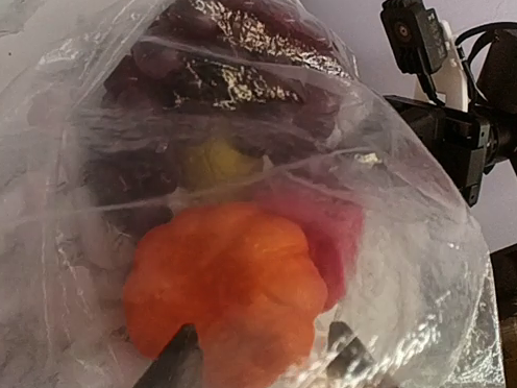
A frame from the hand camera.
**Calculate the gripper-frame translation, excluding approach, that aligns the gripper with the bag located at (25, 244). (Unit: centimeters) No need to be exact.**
Shift 10 cm to the left and 1 cm up.

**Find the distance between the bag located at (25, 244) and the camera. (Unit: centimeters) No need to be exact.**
Around 12 cm.

